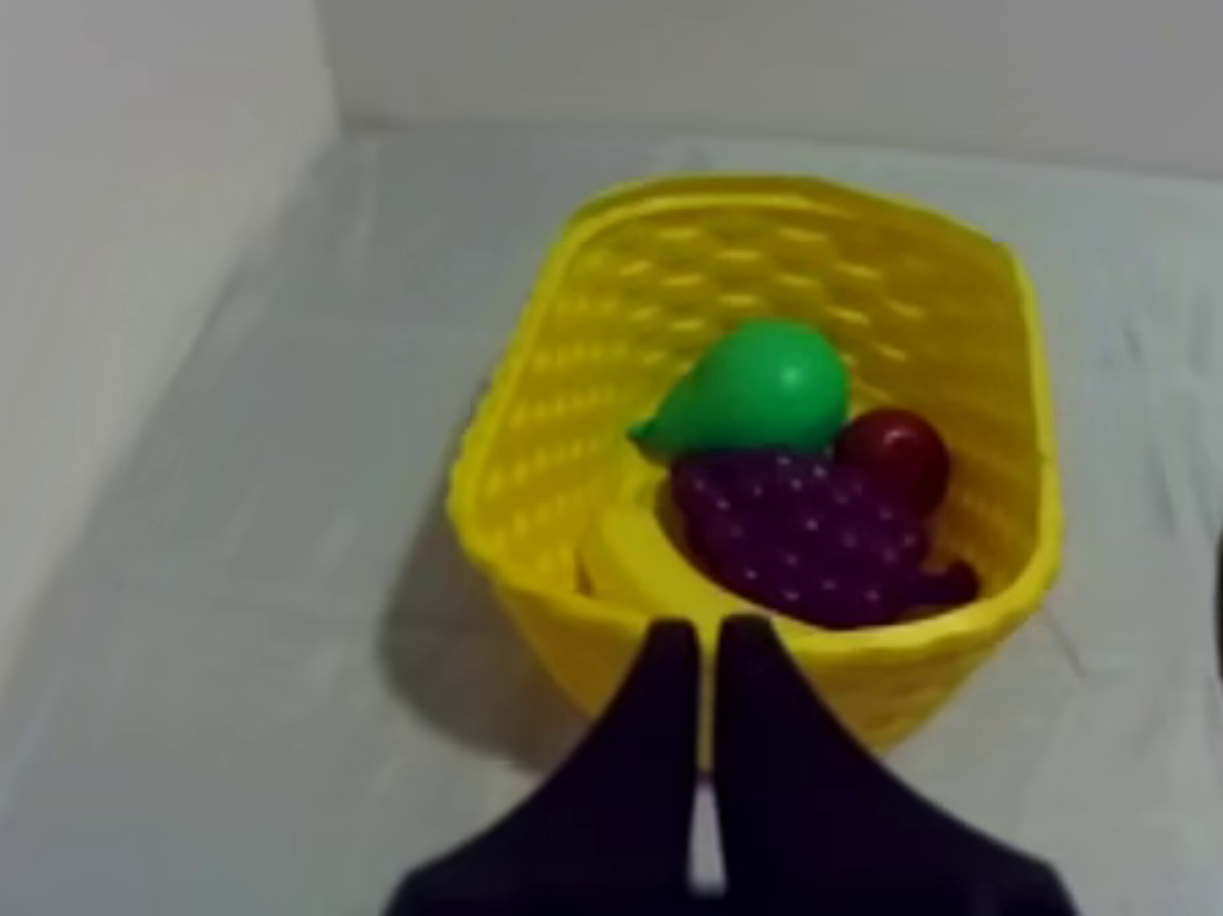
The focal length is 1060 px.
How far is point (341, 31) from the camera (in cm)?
63.5
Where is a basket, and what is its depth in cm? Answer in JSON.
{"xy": [691, 254], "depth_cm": 43.9}
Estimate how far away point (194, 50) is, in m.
0.496
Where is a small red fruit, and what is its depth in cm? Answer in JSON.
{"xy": [887, 447], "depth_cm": 40.4}
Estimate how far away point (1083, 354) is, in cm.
50.9
